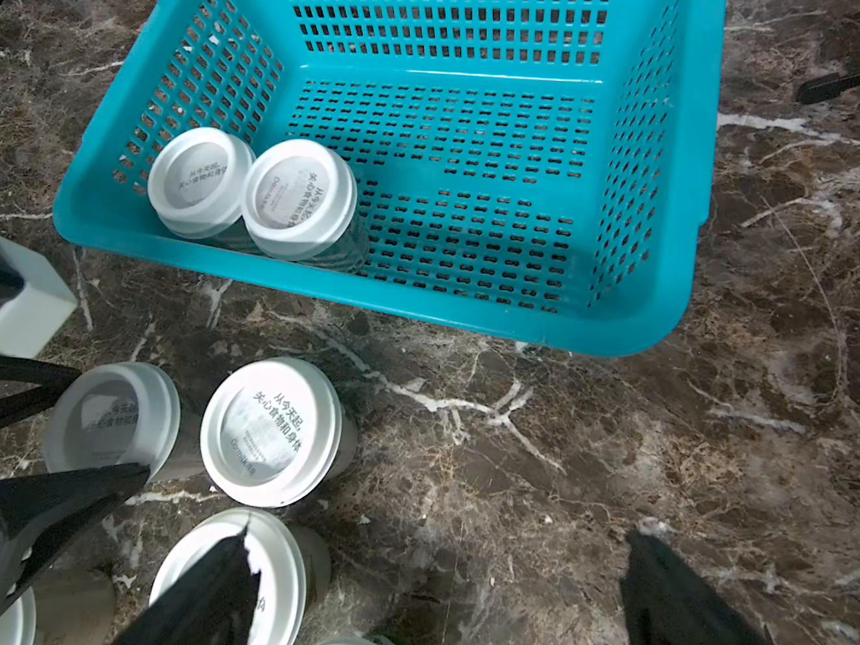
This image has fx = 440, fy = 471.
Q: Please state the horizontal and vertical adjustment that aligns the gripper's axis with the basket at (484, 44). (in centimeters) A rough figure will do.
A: right: 4 cm and up: 10 cm
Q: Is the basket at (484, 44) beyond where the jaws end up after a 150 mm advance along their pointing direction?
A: yep
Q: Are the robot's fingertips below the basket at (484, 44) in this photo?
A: yep
